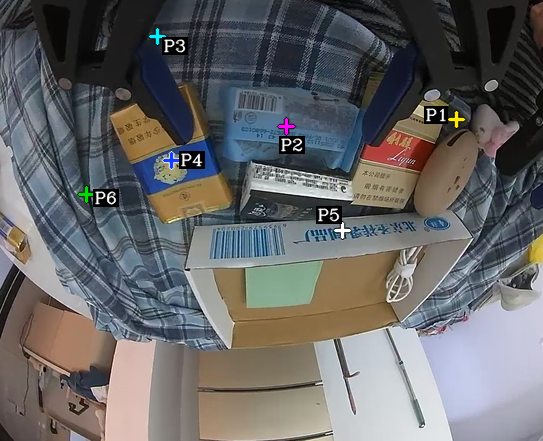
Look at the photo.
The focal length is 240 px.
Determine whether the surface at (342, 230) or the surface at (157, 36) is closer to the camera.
The surface at (157, 36).

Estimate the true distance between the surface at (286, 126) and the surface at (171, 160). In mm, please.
Roughly 70 mm.

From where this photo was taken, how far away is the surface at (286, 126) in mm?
Roughly 111 mm.

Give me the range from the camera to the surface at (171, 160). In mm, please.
Roughly 127 mm.

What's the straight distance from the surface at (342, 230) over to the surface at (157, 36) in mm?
Roughly 177 mm.

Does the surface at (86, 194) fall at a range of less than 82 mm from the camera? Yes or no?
No.

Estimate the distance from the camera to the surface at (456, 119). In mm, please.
Roughly 124 mm.

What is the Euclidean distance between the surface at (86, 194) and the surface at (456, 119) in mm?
Roughly 291 mm.

